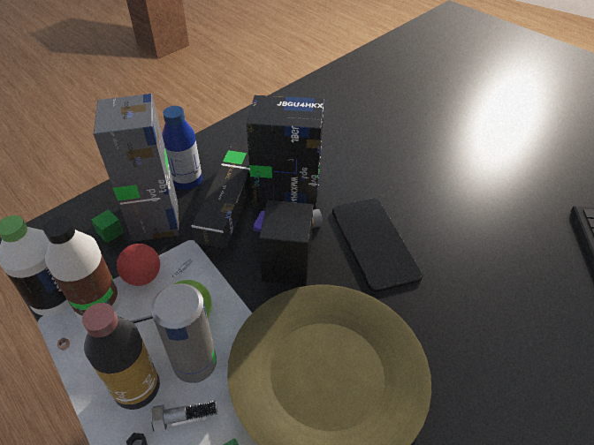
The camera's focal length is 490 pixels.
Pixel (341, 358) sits 59.5 cm from the camera.
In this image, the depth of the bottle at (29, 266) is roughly 55.5 cm.
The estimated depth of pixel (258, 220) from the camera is 73.4 cm.
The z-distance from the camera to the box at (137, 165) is 61.1 cm.
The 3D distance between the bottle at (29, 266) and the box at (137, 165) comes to 17.5 cm.
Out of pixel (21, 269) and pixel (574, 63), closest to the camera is pixel (21, 269).
